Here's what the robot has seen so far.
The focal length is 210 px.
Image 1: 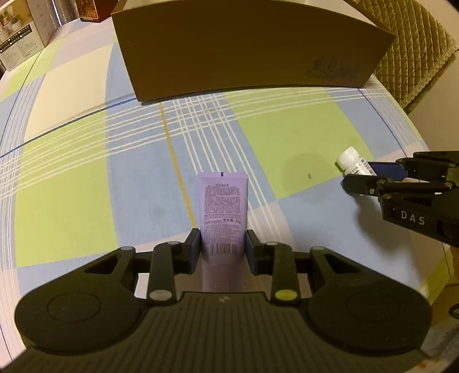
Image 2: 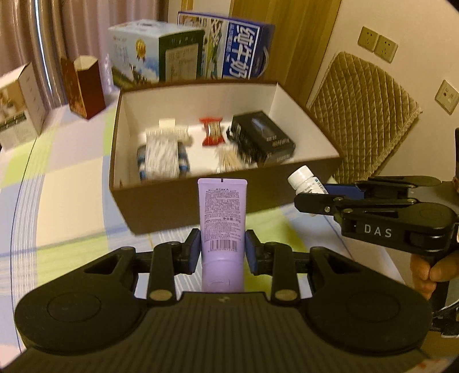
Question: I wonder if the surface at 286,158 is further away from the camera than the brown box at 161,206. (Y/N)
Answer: Y

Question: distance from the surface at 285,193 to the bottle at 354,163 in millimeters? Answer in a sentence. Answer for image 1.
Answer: They're about 78 mm apart.

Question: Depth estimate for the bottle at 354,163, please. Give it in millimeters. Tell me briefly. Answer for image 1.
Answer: Around 182 mm.

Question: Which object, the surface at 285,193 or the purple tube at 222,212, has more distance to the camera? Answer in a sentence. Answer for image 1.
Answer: I'd go with the surface at 285,193.

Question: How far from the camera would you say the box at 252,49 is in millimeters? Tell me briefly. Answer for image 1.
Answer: 189 mm, roughly.

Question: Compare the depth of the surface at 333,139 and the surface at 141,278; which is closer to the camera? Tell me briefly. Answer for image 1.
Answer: Looks like the surface at 141,278.

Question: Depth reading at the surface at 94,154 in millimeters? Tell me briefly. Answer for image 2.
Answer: 389 mm from the camera.

